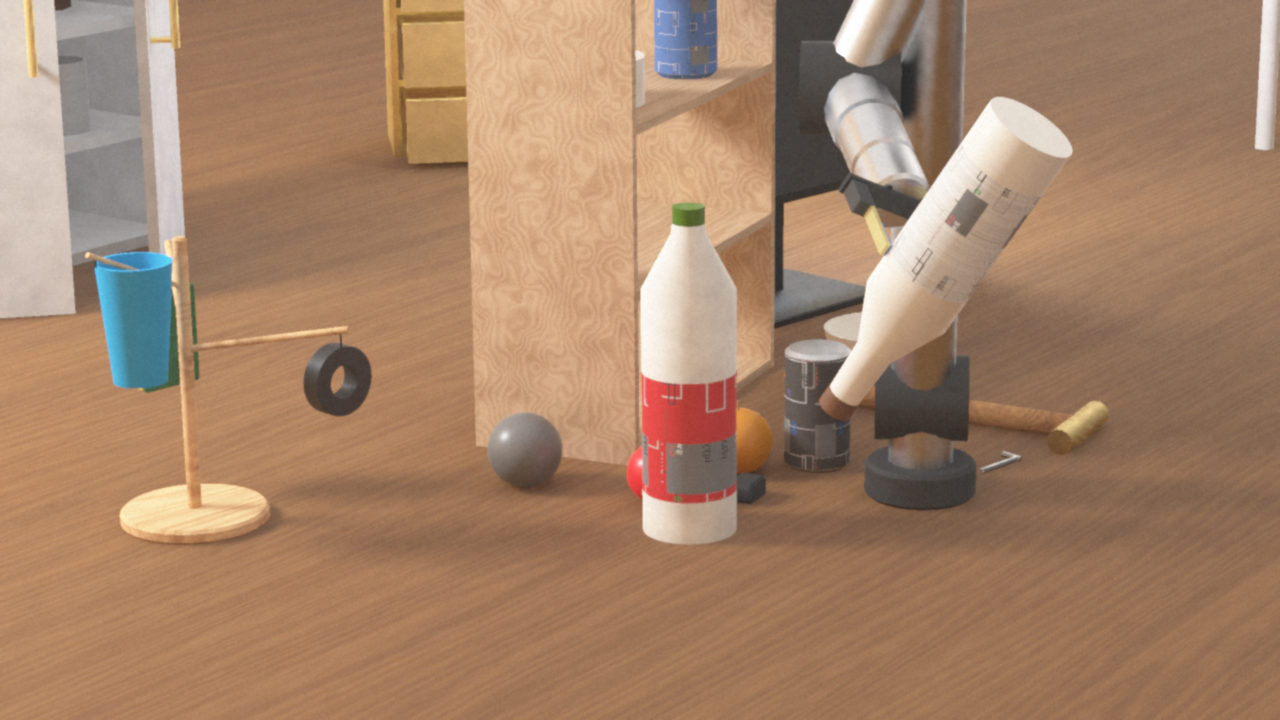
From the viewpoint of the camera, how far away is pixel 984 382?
3.047 m

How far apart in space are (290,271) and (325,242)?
15.6cm

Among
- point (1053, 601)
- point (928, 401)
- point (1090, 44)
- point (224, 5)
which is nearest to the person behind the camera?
point (1053, 601)

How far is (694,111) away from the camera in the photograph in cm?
306.5

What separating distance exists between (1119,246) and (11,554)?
5.437 ft

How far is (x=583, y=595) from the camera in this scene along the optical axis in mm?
2437

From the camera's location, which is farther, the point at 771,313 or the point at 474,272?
the point at 771,313

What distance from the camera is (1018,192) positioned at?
85.07 inches

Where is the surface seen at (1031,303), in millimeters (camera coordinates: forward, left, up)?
(3363, -477, 69)

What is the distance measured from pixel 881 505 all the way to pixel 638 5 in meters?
0.706

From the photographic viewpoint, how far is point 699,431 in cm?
253.0

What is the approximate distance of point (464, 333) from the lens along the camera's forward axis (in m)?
3.257

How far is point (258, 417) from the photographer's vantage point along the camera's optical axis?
294.8 centimetres

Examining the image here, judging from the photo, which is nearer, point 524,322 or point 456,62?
point 524,322

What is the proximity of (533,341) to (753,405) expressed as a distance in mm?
302

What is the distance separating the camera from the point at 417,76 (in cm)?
410.1

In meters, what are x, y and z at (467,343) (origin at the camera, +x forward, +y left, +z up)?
(3.216, 0.201, 0.019)

